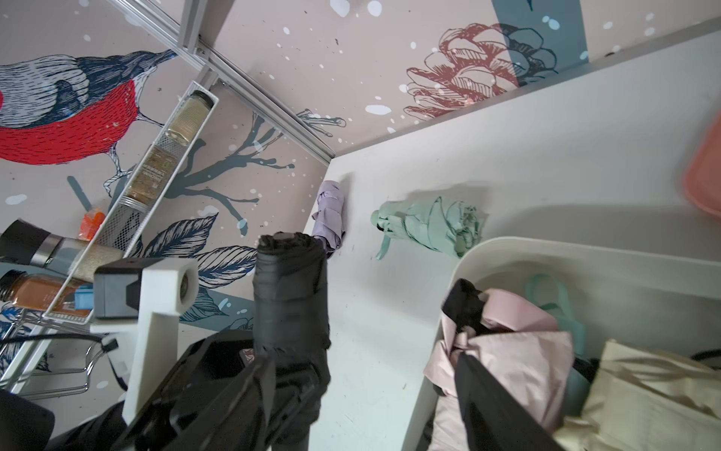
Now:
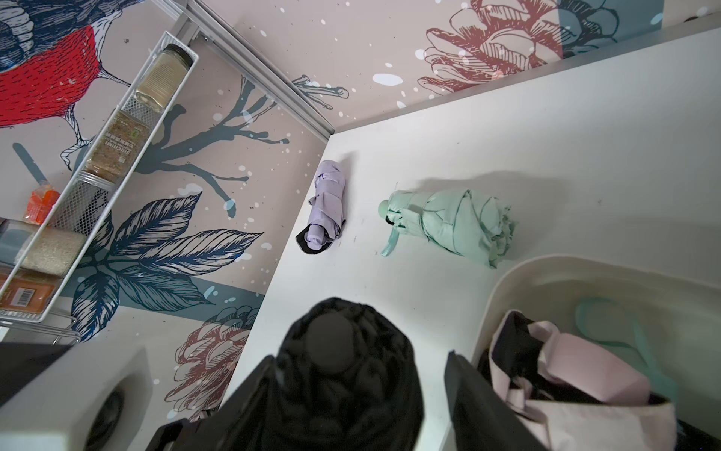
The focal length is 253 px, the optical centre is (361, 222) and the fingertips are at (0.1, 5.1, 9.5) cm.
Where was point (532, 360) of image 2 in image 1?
[479, 316]
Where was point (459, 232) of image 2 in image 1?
[432, 229]
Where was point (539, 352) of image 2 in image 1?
[483, 309]
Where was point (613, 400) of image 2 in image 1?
[523, 329]
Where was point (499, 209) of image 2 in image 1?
[461, 208]
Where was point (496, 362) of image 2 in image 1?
[445, 312]
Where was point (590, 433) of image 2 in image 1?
[506, 351]
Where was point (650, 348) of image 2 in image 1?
[569, 304]
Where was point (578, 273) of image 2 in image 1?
[521, 253]
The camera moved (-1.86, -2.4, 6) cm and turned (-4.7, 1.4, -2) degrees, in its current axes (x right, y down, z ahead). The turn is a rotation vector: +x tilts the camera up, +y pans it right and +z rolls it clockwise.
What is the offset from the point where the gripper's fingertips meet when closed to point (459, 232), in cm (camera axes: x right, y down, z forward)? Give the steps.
Same point in image 1: (432, 229)
Lens distortion: small
Corrected for the turn = (432, 229) rotated by (4.7, -1.4, 2) degrees = (425, 211)
Parallax in x = 425 - 459 = -34 px
Pixels from centre = 425 - 361 = 64 px
Depth = (focal length * move right - pixels from centre * move ahead) / parallax = (253 * (-1.86) - 64 * 6) / (-34) = (-470.58 - 384) / (-34) = -854.58 / (-34) = 25.1 cm
Right of the camera ≈ 9.7 cm
Down from the camera ≈ 0.8 cm
Offset = (right, down, depth) - fingertips = (9.7, 0.8, 25.1) - (0.1, 5.1, 9.5) = (9.6, -4.3, 15.6) cm
Between the fingers? no
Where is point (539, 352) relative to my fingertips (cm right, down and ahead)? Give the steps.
Same point in image 1: (483, 309)
Lens distortion: small
Corrected for the turn = (483, 309) rotated by (4.7, -1.4, 2) degrees = (470, 289)
Parallax in x = 470 - 539 = -69 px
Pixels from centre = 470 - 361 = 109 px
Depth = (focal length * move right - pixels from centre * move ahead) / parallax = (253 * (-1.86) - 109 * 6) / (-69) = (-470.58 - 654) / (-69) = -1124.58 / (-69) = 16.3 cm
Right of the camera ≈ 11.5 cm
Down from the camera ≈ 7.8 cm
Offset = (right, down, depth) - fingertips = (11.5, 7.8, 16.3) - (0.1, 5.1, 9.5) = (11.4, 2.7, 6.8) cm
Between the fingers? no
